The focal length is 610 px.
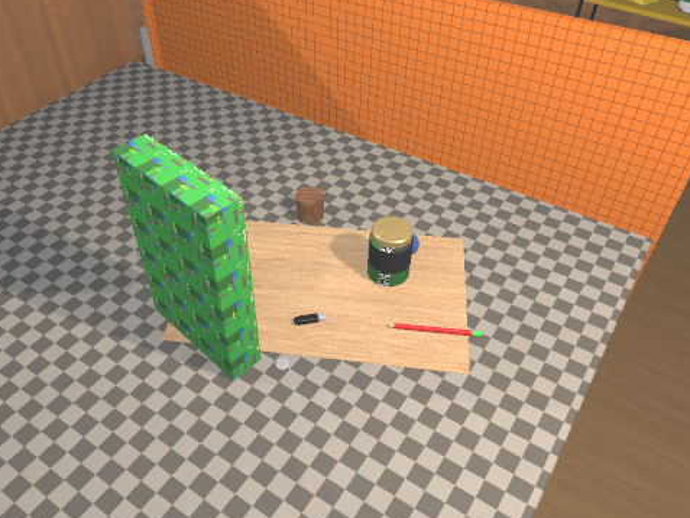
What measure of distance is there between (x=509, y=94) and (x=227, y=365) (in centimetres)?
75.8

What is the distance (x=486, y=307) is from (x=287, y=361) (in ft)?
1.109

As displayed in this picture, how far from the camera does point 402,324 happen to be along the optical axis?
0.964 m

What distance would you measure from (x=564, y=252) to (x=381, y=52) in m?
0.564

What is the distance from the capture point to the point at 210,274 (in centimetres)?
74.5

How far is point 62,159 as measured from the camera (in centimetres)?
128.7

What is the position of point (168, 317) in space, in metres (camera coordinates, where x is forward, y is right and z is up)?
(0.955, -0.281, -0.093)

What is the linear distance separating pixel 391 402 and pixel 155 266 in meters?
0.392

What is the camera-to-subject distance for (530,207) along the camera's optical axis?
1.200 metres

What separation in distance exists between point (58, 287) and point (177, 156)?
417 millimetres

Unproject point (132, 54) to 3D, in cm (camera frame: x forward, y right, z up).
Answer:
(162.2, -57.7, 55.6)

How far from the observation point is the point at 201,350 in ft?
3.022

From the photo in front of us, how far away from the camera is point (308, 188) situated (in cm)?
114.9

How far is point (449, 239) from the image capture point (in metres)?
1.126

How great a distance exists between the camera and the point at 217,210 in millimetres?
684

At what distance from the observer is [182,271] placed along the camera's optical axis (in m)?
0.806

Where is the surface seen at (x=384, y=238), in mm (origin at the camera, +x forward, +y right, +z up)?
(970, 61, 33)

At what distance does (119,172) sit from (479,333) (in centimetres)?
57.9
